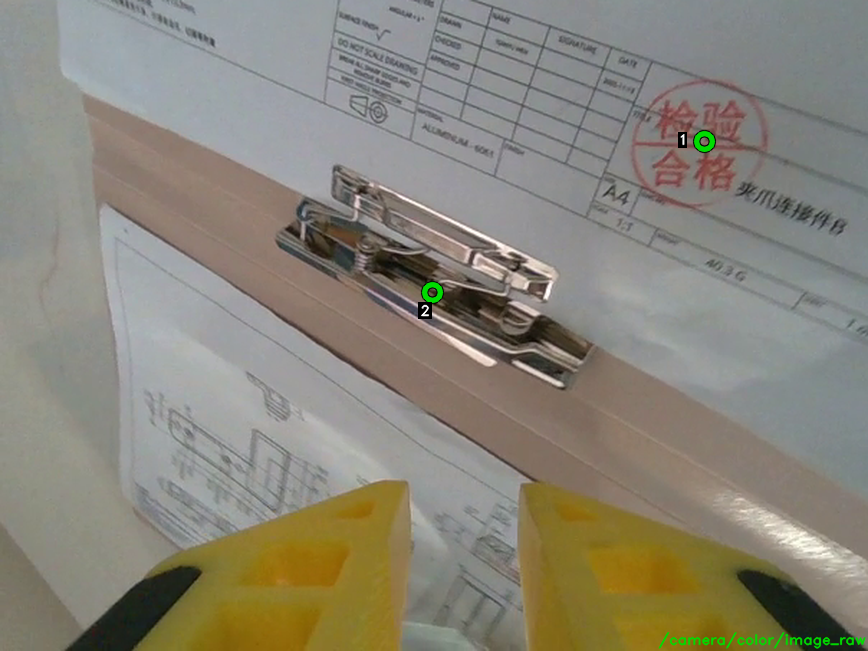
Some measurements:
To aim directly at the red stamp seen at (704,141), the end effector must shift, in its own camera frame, up.
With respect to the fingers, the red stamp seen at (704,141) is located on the right.
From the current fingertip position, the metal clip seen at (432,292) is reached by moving 9 millimetres left, 3 millimetres up and 78 millimetres forward.
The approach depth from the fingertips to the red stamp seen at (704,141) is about 48 millimetres.
